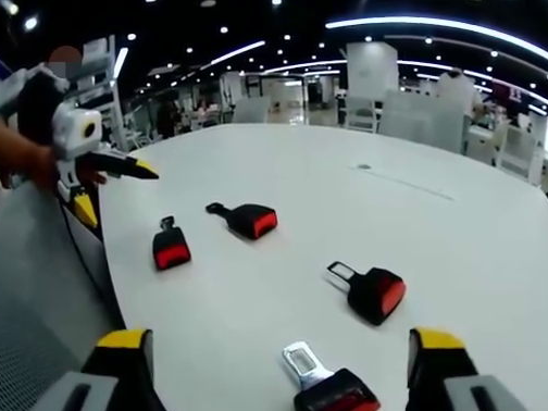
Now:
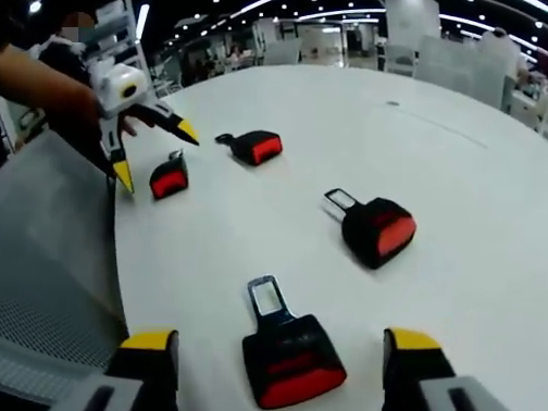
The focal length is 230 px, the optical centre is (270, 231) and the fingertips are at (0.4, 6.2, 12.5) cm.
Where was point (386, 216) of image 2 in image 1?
[385, 283]
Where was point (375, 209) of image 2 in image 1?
[374, 278]
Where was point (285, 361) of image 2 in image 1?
[336, 404]
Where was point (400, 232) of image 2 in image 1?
[396, 293]
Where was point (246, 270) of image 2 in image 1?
[273, 339]
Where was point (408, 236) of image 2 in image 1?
[401, 295]
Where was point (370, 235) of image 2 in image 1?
[374, 300]
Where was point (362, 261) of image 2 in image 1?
[368, 320]
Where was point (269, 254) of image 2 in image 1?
[287, 323]
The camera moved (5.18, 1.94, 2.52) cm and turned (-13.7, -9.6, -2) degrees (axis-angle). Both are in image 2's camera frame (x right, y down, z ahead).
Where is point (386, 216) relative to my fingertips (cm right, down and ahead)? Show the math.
In image 1: (385, 283)
Lens distortion: too large to triangulate
Depth ≈ 15.6 cm
Right of the camera ≈ 8.6 cm
Down from the camera ≈ -1.1 cm
From the fingertips = (right, down, depth) − fingertips = (8.6, -1.1, 15.6) − (0.4, 6.2, 12.5) = (8.2, -7.3, 3.1) cm
Is that point where the fingertips would close? no
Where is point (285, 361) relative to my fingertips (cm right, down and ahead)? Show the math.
In image 1: (336, 404)
Lens distortion: too large to triangulate
Depth ≈ 10.3 cm
Right of the camera ≈ 0.8 cm
Down from the camera ≈ 6.6 cm
From the fingertips = (right, down, depth) − fingertips = (0.8, 6.6, 10.3) − (0.4, 6.2, 12.5) = (0.4, 0.4, -2.2) cm
Is that point where the fingertips would close? yes
